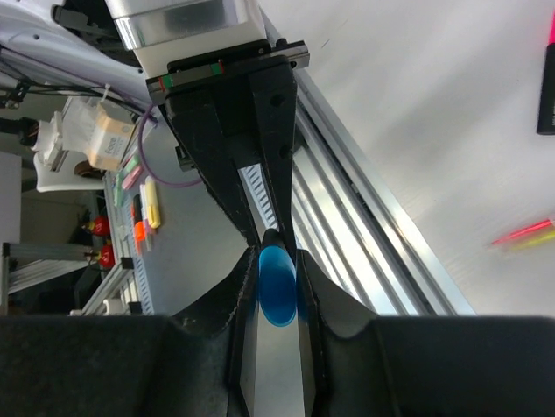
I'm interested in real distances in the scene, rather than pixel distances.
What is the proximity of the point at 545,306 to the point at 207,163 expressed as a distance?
0.282m

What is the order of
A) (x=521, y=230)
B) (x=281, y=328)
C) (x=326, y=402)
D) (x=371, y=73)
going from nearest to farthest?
(x=326, y=402) → (x=521, y=230) → (x=371, y=73) → (x=281, y=328)

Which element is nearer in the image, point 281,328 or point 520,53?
point 520,53

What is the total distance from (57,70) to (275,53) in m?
0.636

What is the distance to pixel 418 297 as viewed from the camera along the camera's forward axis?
13.31 inches

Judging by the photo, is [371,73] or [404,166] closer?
[404,166]

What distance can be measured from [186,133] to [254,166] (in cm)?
36.3

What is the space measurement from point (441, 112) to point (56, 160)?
4.297 feet

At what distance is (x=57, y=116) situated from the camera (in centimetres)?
121.7

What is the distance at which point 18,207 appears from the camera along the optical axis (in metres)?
2.119

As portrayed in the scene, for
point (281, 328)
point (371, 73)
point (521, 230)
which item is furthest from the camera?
point (281, 328)

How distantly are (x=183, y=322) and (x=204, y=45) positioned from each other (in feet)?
0.415

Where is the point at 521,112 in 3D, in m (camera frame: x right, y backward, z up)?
(0.214, -0.295, 0.084)

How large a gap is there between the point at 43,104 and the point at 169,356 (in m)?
1.495

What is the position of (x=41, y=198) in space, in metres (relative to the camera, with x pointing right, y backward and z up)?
(-1.696, -2.462, 0.072)

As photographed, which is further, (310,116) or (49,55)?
(49,55)

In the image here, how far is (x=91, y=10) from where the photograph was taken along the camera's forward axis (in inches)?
9.38

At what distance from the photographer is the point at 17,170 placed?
7.442ft

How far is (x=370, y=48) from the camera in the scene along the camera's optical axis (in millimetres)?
411

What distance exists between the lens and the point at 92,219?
250.0 cm

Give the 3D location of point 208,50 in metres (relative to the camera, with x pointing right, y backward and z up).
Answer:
(-0.031, -0.156, 0.072)

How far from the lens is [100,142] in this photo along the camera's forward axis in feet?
2.690

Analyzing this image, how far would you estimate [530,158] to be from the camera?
0.285m
